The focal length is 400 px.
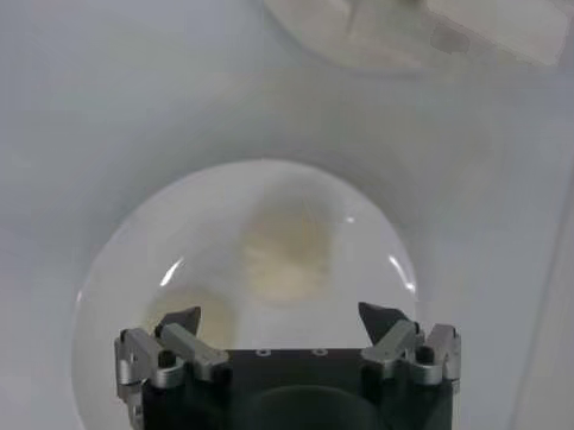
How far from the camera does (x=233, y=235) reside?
1.117ft

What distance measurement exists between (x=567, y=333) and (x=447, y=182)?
0.803 ft

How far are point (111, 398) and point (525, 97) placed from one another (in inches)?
19.79

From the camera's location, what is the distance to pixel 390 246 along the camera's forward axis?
38.2 cm

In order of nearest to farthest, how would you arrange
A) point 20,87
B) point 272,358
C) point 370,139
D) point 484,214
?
point 272,358
point 20,87
point 370,139
point 484,214

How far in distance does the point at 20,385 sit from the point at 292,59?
1.157ft

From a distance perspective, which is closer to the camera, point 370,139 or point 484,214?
point 370,139

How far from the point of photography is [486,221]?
43.0cm

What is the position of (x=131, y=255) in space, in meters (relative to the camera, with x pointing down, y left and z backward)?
(0.033, 0.126, -0.311)

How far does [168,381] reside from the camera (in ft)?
0.450

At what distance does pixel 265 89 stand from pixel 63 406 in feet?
1.035

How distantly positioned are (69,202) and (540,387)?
53.7 centimetres

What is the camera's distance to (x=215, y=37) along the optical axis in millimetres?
331

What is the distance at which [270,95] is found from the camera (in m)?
0.348

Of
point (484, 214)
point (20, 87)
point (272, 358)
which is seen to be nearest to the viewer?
point (272, 358)

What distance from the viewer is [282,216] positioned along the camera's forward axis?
35.2 centimetres

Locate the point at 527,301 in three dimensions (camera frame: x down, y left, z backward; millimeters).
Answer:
(97, -270, -455)

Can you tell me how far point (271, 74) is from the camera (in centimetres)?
34.8

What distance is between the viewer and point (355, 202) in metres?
0.365

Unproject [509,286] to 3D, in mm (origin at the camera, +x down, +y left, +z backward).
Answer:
(79, -245, -446)

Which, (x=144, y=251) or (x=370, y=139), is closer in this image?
(x=144, y=251)

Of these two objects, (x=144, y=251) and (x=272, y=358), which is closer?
(x=272, y=358)

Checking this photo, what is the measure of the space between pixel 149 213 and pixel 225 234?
2.59 inches
